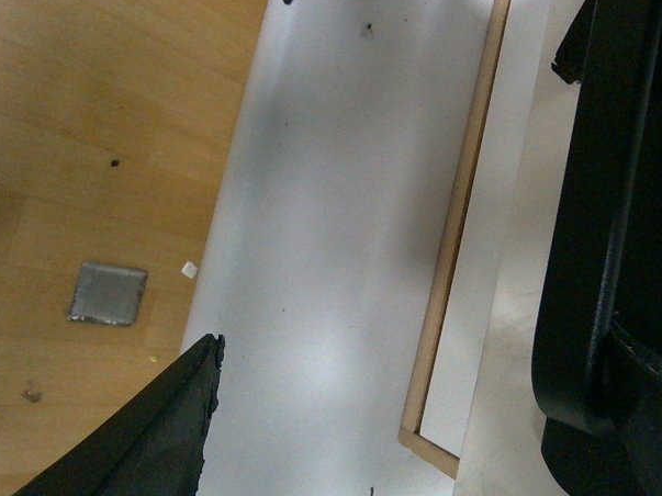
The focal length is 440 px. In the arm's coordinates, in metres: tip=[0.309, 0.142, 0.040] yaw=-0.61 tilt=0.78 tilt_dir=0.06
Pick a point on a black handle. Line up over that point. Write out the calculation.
Black handle: pixel (609, 189)
Where the gripper would land: (176, 262)
Error right in the image ≈ 0.033 m
Error up in the image ≈ 0.034 m
Image right, in the arm's axes = (cos(yaw), sin(yaw)) = (cos(-0.61), sin(-0.61)) = (0.820, -0.573)
Image up, in the arm's axes = (-sin(yaw), cos(yaw)) = (0.573, 0.820)
Move = error right × image right + error up × image up = 0.033 × (0.820, -0.573) + 0.034 × (0.573, 0.820) = (0.047, 0.009) m
New position = tip + move = (0.309, 0.142) + (0.047, 0.009) = (0.356, 0.151) m
Distance to move = √(0.047² + 0.009²) = 0.048 m
Lined up to begin with (within 0.02 m)? 0.048 ≥ 0.02, so no
